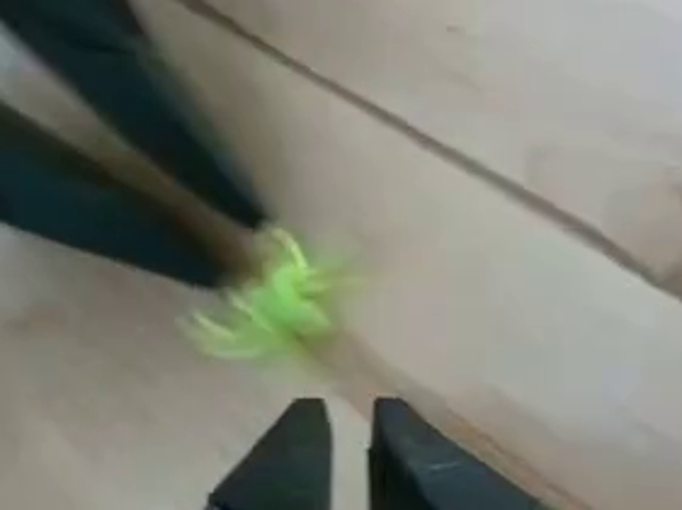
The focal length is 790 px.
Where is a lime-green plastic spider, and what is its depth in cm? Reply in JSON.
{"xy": [277, 316], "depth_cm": 14.4}
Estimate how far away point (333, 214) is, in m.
0.145
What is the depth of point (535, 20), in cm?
13.3
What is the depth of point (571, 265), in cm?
12.4
